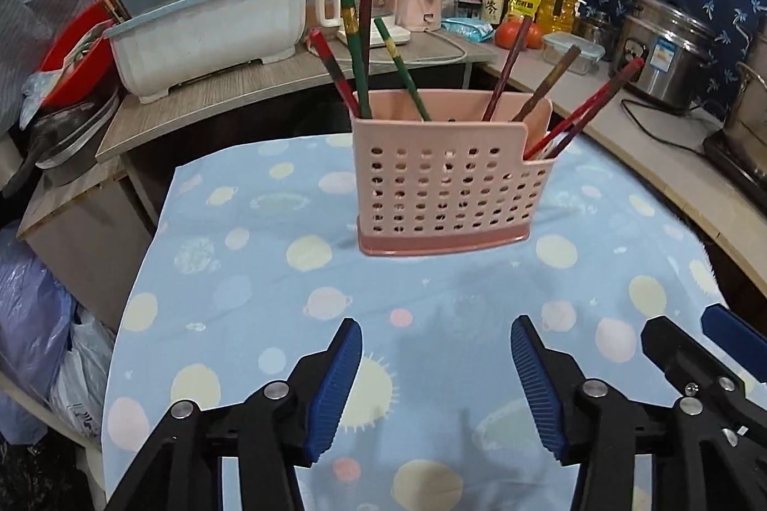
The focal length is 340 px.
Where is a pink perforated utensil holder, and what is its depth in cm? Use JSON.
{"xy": [441, 185], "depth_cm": 28.6}
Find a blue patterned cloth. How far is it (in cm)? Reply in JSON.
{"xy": [435, 490], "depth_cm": 19.0}
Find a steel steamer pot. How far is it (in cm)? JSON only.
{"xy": [666, 37], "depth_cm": 54.4}
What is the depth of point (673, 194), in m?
0.432
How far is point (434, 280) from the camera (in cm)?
32.0
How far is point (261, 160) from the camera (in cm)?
43.1
